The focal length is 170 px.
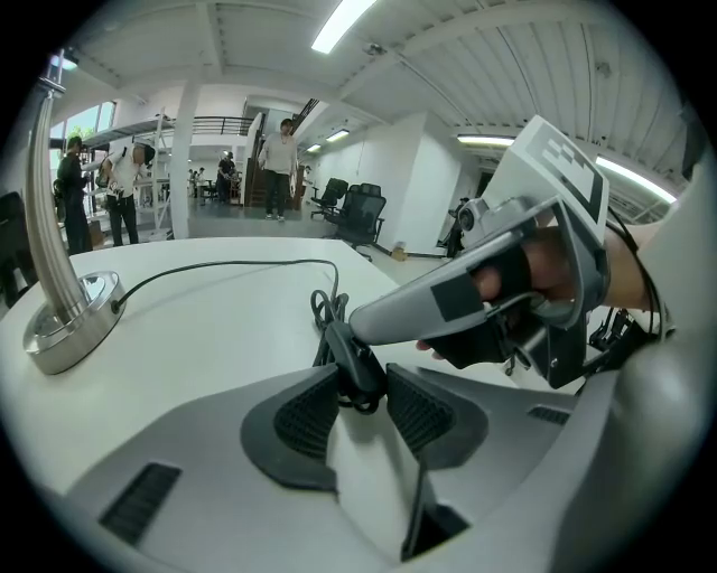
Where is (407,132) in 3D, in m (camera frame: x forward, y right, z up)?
(2.424, 0.882, 2.801)

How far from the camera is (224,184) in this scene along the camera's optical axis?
3.495 meters

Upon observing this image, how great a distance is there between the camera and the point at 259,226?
2.936 meters

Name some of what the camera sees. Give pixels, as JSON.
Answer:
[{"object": "stem", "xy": [44, 223]}]

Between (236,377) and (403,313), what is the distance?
0.128 meters

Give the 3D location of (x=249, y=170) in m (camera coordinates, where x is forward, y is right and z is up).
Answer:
(3.355, -2.772, 2.891)

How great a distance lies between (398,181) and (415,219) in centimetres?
78.5

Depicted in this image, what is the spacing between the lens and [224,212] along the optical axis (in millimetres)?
3098

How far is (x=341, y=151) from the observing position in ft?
13.920

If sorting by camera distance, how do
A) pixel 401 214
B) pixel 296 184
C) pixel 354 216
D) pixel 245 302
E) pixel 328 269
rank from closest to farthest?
pixel 245 302
pixel 328 269
pixel 354 216
pixel 401 214
pixel 296 184

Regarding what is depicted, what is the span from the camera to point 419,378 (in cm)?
8.0

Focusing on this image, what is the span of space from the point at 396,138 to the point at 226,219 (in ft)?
11.984

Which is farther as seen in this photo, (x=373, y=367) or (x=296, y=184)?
(x=296, y=184)

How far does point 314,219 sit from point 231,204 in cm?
247.8

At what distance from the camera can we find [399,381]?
86mm

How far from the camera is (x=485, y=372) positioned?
0.153 m

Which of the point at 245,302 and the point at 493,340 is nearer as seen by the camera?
the point at 493,340

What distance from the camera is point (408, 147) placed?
2.479m
